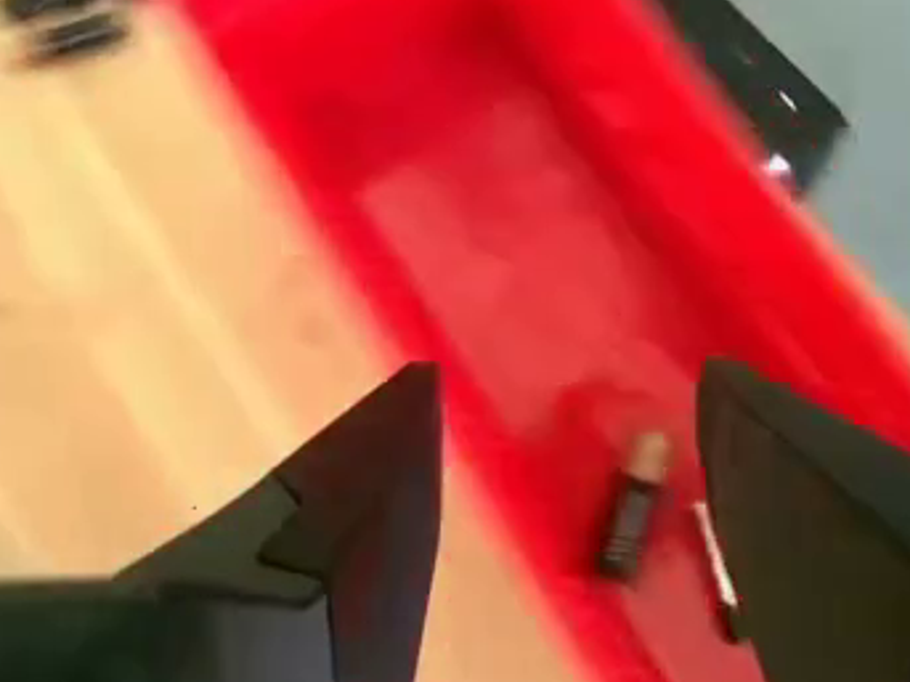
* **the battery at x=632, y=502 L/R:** right
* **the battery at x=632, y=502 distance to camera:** 28 centimetres
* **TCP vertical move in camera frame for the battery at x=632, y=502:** down
